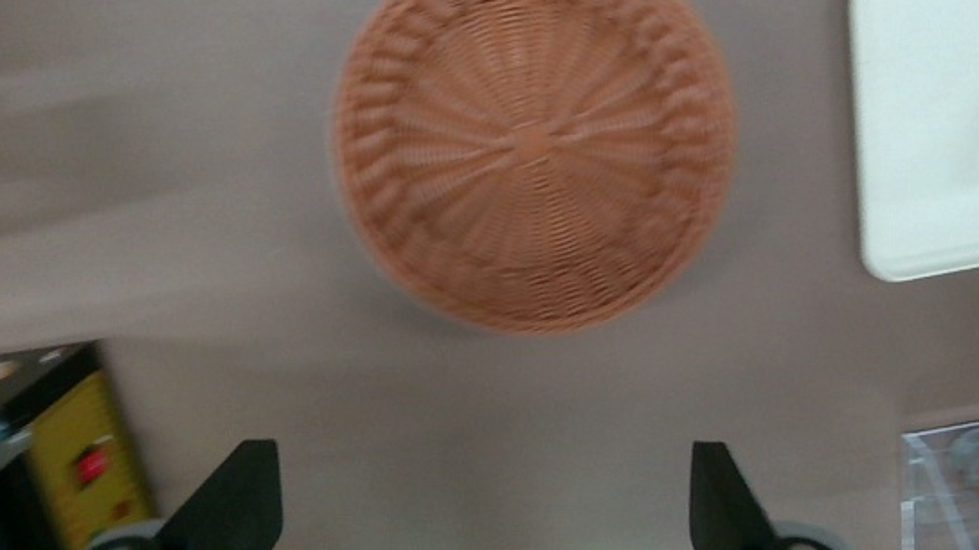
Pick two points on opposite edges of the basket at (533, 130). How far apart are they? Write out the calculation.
Physical size ~ 29.0 cm
Edge pixels: (333, 133), (735, 133)
Size in pixels = 735 - 333 = 402 px
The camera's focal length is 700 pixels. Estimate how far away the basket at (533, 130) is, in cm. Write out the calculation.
Depth = focal length * physical size / size in pixels = 700 * 29.0 / 402 = 50.5 cm
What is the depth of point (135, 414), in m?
0.611
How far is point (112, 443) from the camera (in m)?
0.585
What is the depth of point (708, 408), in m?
0.633
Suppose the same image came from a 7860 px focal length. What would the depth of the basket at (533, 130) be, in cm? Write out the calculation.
Depth = focal length * physical size / size in pixels = 7860 * 29.0 / 402 = 567.0 cm
